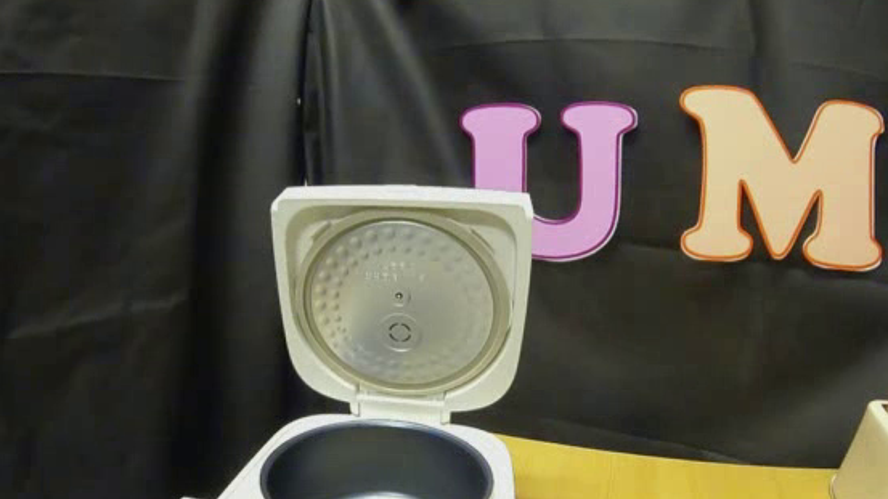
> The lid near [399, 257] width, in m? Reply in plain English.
Looks like 0.228 m.
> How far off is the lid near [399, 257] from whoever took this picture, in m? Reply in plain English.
Roughly 0.446 m.
